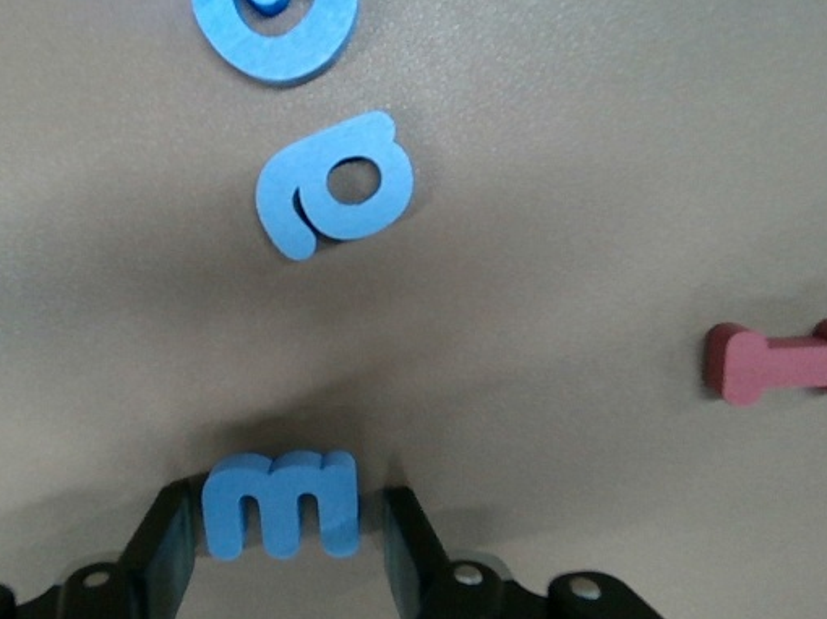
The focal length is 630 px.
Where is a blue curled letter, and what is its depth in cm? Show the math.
Pixel: (295, 177)
Edges: (260, 219), (407, 156)
Apparent span = √((407 − 260)² + (219 − 156)²) = 160 px
Actual span ≈ 3.3 cm
Distance = focal length × actual span / apparent span = 630 × 3.3 / 160 = 13.0 cm
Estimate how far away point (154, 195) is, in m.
0.136
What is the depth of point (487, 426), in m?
0.144
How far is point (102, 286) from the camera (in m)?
0.141
